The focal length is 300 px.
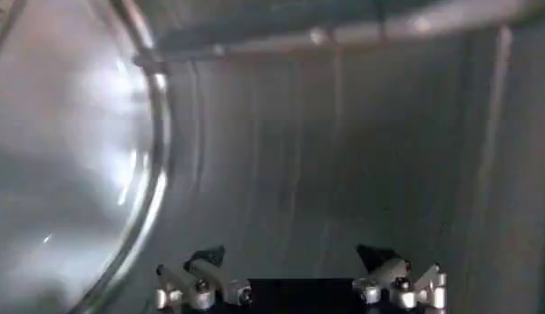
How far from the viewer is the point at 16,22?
1.190 ft

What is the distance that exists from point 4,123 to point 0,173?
63 millimetres

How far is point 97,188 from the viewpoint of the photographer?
0.46 meters

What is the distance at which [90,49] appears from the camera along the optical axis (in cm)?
42.2

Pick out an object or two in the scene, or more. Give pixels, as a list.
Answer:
- bare ribbed drum wall [328, 152]

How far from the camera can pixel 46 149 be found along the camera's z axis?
407 mm

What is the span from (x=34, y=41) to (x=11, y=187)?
0.620ft

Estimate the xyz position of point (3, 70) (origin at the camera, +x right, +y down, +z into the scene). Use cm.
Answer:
(-32.6, -10.5, 36.4)

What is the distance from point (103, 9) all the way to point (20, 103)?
0.17 metres

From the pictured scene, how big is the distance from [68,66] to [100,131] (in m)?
0.10

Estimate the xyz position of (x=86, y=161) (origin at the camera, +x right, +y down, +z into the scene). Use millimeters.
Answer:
(-276, 6, 443)

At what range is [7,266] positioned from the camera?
15.62 inches

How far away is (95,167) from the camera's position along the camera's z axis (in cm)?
45.2

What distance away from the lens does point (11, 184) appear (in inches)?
15.20

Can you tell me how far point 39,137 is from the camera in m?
0.40
